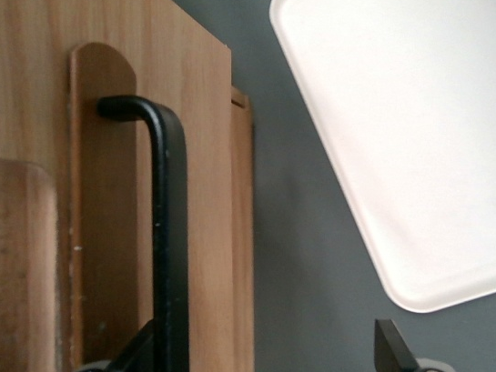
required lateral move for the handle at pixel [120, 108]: left
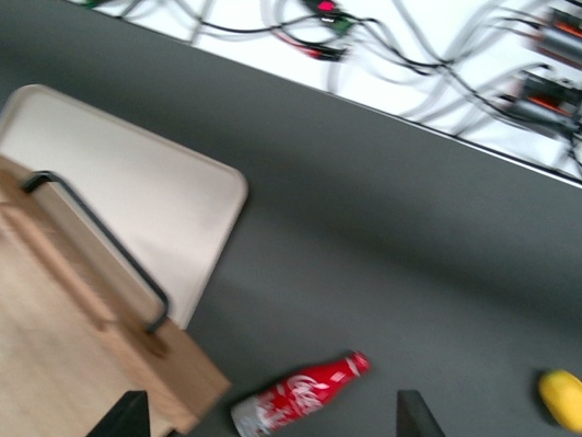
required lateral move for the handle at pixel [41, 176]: left
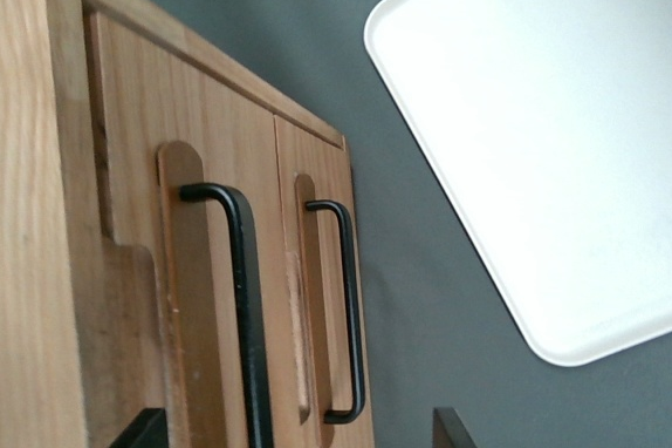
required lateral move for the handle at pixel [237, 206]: left
